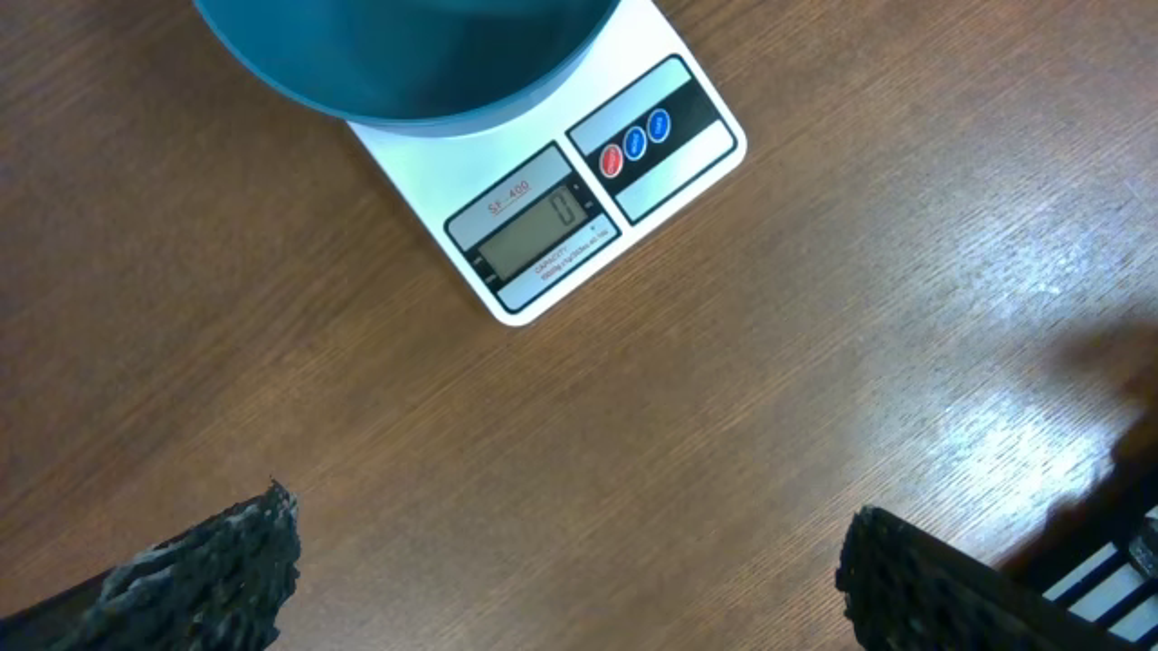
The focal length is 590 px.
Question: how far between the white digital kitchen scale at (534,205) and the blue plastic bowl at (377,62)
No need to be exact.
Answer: 95 mm

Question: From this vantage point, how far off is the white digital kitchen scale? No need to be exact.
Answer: 284 mm

